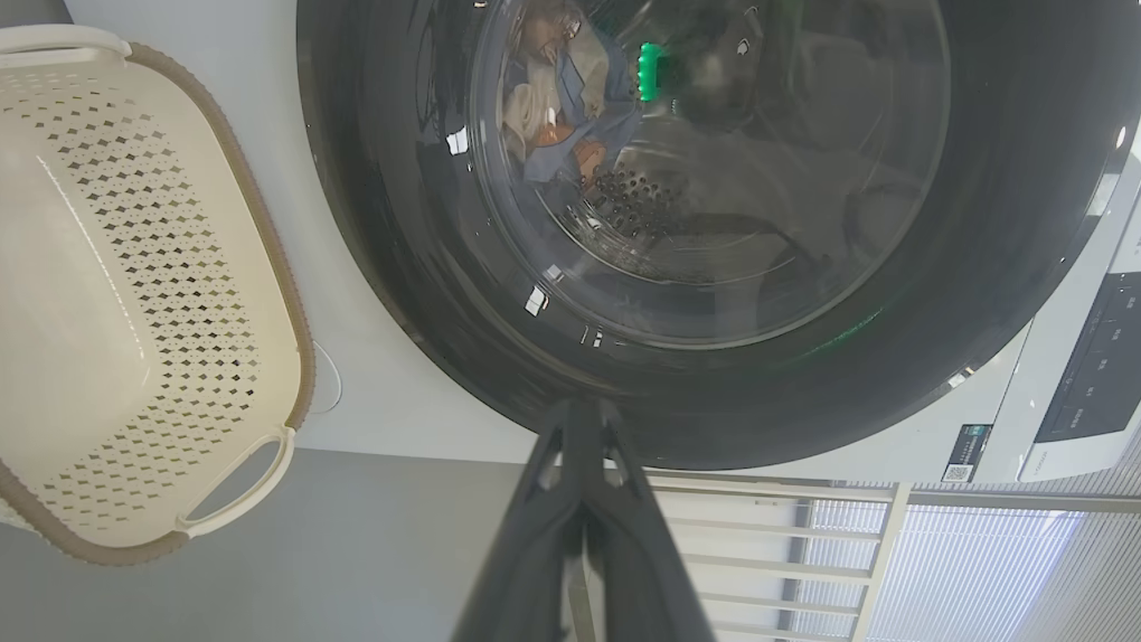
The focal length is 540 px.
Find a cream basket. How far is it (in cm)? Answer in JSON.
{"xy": [98, 371], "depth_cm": 39.6}
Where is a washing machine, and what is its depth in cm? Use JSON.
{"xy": [800, 187], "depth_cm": 35.0}
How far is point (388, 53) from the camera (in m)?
0.303
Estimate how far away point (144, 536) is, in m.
0.314
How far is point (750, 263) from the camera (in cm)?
37.6
